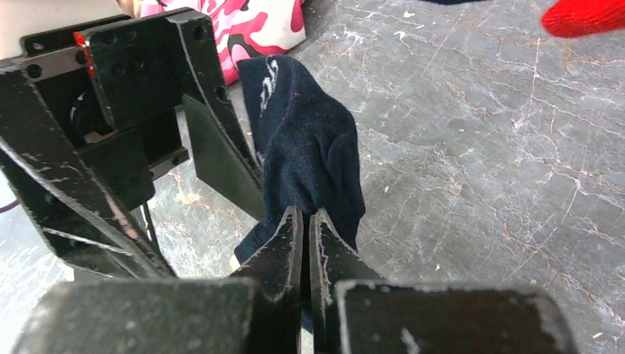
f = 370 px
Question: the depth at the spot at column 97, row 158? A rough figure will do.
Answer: Roughly 181 millimeters.

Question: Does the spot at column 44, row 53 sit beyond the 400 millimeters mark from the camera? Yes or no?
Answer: No.

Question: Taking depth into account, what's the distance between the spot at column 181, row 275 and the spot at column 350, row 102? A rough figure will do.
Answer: Roughly 236 millimeters.

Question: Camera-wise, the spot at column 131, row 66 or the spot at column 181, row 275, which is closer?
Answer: The spot at column 131, row 66.

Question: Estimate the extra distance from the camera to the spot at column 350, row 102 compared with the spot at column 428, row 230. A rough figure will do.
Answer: Roughly 78 millimeters.

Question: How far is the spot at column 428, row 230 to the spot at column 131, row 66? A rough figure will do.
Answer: Roughly 219 millimeters.

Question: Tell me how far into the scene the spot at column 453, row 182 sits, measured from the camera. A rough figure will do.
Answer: Roughly 277 millimeters.

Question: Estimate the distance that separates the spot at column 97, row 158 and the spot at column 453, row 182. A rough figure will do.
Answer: Roughly 234 millimeters.

